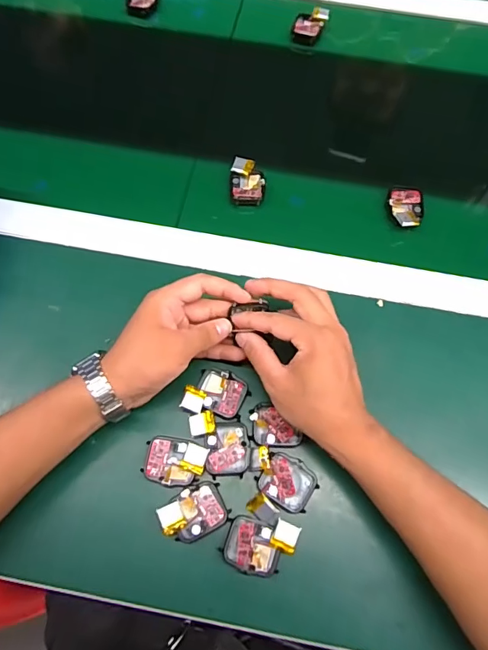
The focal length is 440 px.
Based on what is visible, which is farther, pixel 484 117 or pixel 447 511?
pixel 484 117

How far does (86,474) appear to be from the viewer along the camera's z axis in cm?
37.7

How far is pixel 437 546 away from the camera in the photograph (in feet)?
1.01

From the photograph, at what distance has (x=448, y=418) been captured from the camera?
412 mm

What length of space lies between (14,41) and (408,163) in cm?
94.8

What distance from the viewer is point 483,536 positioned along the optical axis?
1.006ft

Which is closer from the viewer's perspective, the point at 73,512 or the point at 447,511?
the point at 447,511

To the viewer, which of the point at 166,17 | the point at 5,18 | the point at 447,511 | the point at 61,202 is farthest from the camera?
the point at 5,18

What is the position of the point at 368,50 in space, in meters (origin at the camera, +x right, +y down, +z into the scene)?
(0.200, -0.444, 0.717)

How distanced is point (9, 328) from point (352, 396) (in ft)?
1.17

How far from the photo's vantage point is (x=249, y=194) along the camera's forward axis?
474 millimetres

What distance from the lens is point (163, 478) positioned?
1.216ft

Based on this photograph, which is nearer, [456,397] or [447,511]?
[447,511]

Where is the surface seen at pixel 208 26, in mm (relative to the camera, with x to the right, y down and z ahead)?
(-47, -397, 590)

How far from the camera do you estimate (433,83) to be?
1.01m

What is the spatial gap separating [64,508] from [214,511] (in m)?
0.12

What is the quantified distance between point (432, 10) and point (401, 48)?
81mm

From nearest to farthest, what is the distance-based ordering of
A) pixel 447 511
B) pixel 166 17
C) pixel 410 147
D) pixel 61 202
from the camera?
pixel 447 511 < pixel 61 202 < pixel 166 17 < pixel 410 147

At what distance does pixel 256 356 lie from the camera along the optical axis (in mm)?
363

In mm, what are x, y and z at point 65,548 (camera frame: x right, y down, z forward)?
(-144, 181, 359)

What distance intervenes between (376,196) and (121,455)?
14.50 inches

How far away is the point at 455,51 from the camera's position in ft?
2.31
